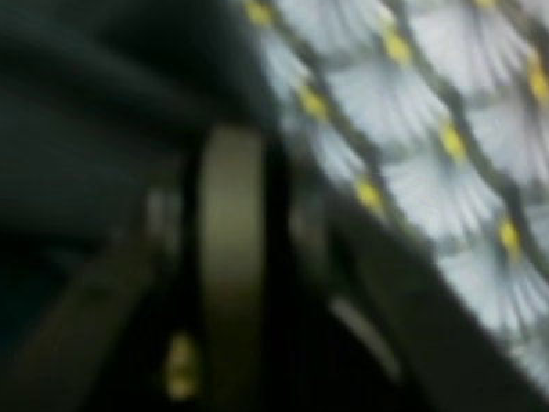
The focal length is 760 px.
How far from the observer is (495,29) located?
197 millimetres

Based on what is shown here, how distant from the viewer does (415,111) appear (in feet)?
0.660

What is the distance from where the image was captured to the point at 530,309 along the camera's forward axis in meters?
0.201

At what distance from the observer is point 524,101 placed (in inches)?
7.79

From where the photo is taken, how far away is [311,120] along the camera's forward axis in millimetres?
203

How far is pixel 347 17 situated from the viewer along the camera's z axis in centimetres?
20.1

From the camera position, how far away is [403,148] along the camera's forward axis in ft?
0.663

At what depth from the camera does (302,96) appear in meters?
0.203

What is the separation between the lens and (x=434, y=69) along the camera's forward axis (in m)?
0.200

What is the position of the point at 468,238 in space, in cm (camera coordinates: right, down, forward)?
(5.1, 0.9, 20.2)

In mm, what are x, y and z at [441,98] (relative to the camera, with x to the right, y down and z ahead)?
(44, -28, 200)

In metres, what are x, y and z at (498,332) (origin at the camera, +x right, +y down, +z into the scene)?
(0.059, 0.034, 0.202)
